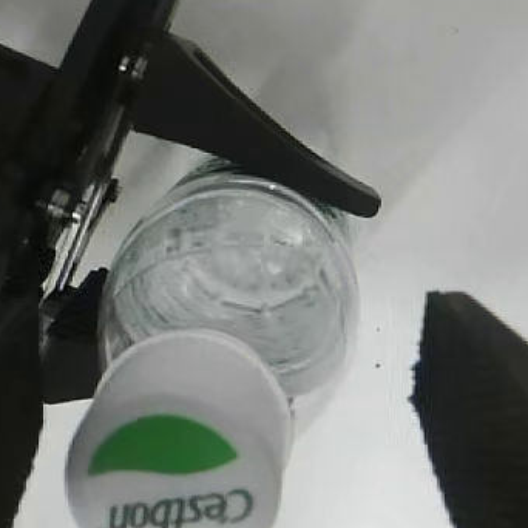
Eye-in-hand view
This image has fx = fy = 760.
Estimate the distance between the camera and the bottle at pixel (233, 261).
(A) 36.7 centimetres
(B) 17.4 centimetres
-> B
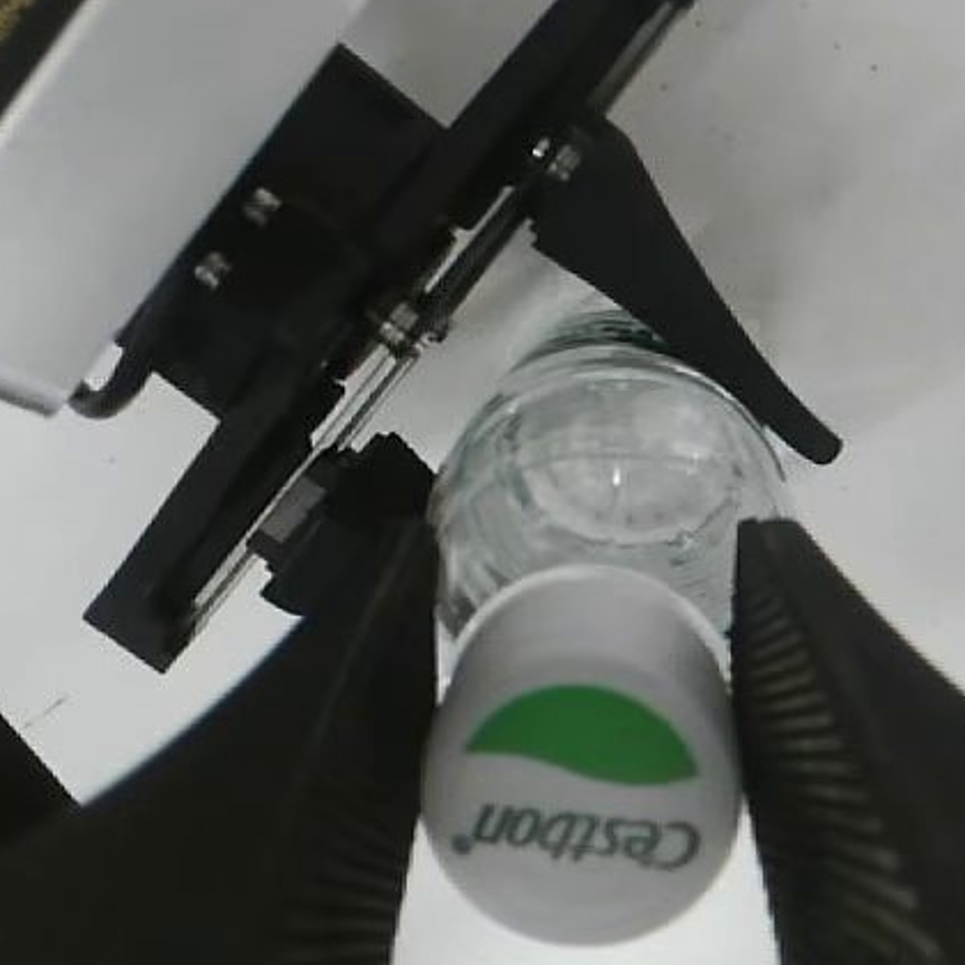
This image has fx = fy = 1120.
Estimate the distance between the camera and the cap at pixel (577, 793).
(A) 10.7 centimetres
(B) 5.2 centimetres
(C) 1.2 centimetres
(D) 2.5 centimetres
-> A
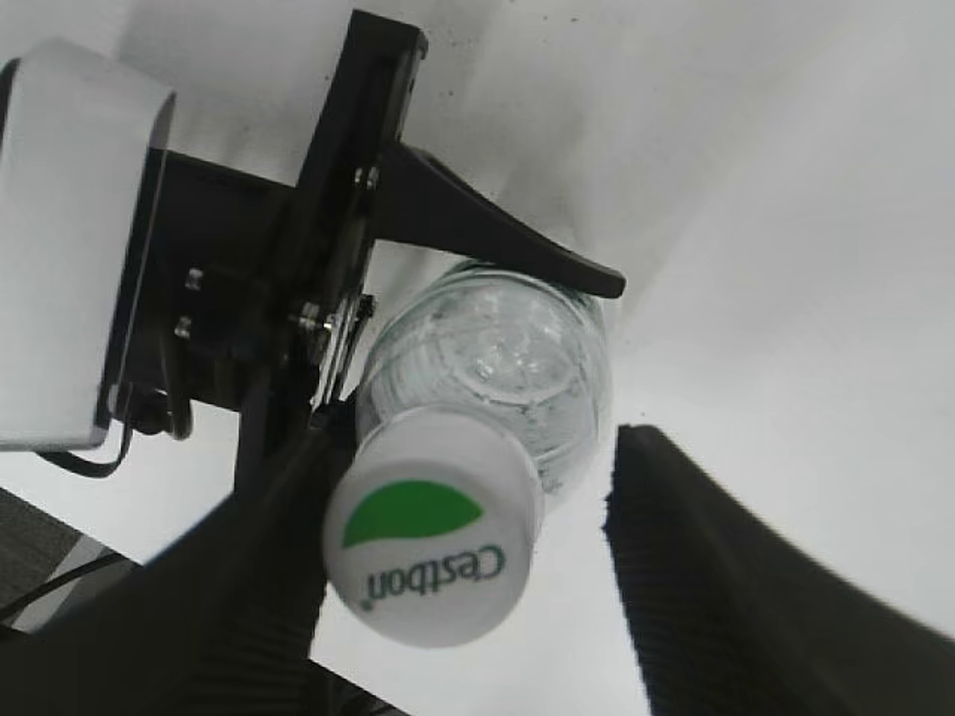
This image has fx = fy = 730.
Estimate the distance between the camera and the cap at pixel (434, 525).
(A) 5.4 centimetres
(B) 21.3 centimetres
(C) 10.7 centimetres
-> C
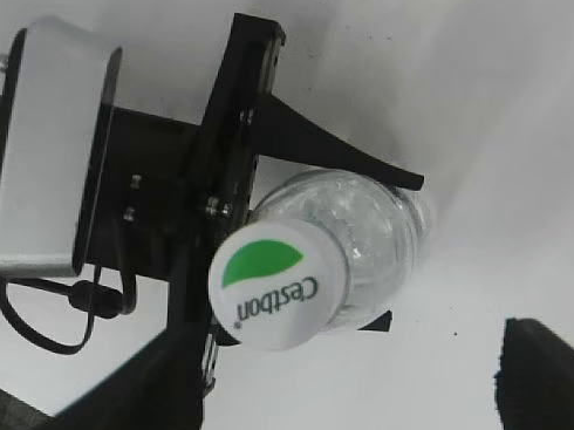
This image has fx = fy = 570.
Estimate the distance between the camera and the cap at pixel (274, 284).
(A) 14.4 centimetres
(B) 7.0 centimetres
-> A
